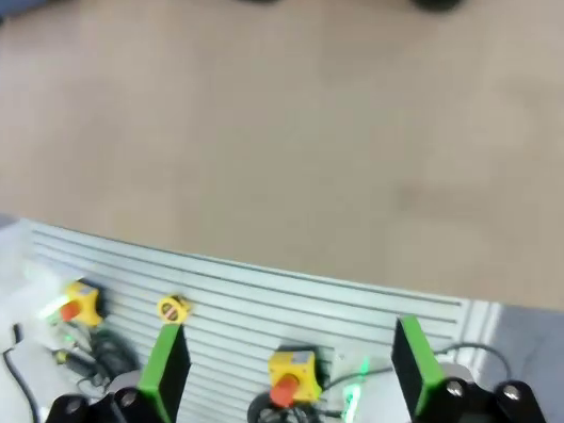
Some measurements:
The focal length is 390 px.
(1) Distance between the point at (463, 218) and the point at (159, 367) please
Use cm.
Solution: 33.9 centimetres
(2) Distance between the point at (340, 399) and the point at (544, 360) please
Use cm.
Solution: 109.0 centimetres
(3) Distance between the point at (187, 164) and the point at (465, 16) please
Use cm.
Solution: 35.0 centimetres
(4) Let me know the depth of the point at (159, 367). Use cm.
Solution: 10.9 centimetres
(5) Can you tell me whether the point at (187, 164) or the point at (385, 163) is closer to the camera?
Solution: The point at (385, 163)
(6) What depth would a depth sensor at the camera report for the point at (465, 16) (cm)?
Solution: 30.9 centimetres
